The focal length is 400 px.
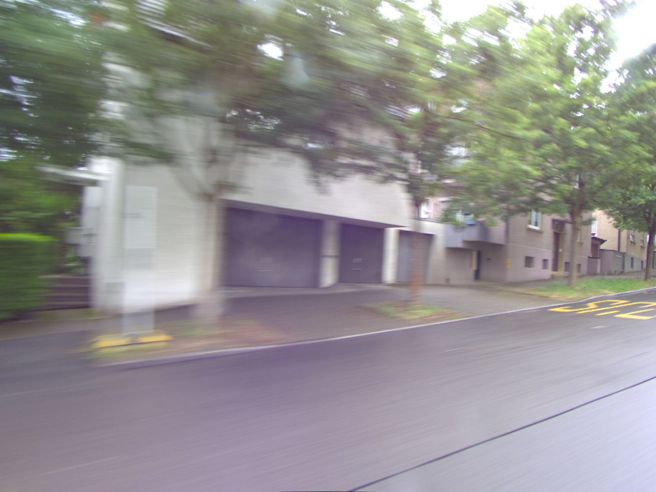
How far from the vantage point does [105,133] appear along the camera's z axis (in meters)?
6.61

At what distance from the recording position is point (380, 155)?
29.4 ft

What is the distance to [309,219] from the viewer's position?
1457 cm

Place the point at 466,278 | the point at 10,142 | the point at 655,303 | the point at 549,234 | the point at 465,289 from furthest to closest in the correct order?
the point at 549,234 → the point at 466,278 → the point at 465,289 → the point at 655,303 → the point at 10,142

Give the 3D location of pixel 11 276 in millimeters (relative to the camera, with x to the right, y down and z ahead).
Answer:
(-6532, 610, 8318)

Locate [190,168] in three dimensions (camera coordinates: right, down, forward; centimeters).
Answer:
(-363, -197, 1065)

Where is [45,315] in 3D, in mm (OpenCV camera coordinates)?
(-6263, 1491, 8936)

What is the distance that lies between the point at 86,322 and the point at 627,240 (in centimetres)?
3689

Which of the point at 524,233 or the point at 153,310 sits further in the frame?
the point at 524,233

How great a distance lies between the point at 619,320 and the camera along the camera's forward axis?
8815mm

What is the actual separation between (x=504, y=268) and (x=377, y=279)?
195 inches

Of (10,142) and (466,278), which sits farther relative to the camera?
(466,278)

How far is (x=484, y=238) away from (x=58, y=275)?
1756 cm

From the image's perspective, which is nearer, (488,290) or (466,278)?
(488,290)

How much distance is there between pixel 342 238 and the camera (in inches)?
612

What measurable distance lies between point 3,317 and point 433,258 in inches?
597

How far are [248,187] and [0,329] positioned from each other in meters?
6.40

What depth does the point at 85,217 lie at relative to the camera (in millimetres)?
14579

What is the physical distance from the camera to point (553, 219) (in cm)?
2339

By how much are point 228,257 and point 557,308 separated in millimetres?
9639

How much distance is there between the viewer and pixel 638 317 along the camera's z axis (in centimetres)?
921

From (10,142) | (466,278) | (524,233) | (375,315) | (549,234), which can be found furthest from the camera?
(549,234)

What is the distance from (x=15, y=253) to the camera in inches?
331
